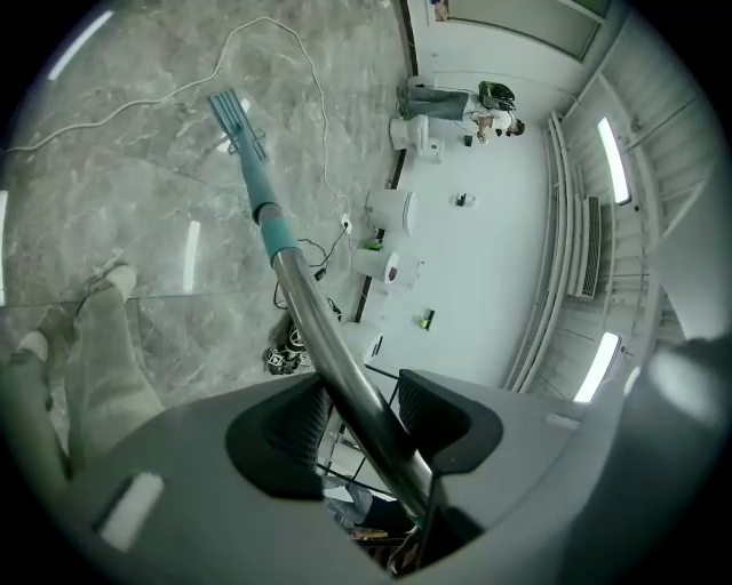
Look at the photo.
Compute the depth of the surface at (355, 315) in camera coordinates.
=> From the look of it, the surface at (355, 315) is 2.59 metres from the camera.
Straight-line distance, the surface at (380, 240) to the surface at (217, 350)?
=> The surface at (380, 240) and the surface at (217, 350) sit about 2.26 metres from each other.
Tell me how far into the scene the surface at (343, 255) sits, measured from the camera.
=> The estimated depth of the surface at (343, 255) from the camera is 1.62 metres.
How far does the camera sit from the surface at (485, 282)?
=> The estimated depth of the surface at (485, 282) from the camera is 2.08 metres.
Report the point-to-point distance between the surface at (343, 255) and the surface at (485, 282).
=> Taking depth into account, the surface at (343, 255) and the surface at (485, 282) are 1.92 metres apart.
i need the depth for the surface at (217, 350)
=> The estimated depth of the surface at (217, 350) from the camera is 0.63 metres.
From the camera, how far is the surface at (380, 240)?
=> The camera sees the surface at (380, 240) at a depth of 2.44 metres.
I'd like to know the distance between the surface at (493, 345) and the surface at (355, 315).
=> From the surface at (493, 345) to the surface at (355, 315) it is 2.08 metres.
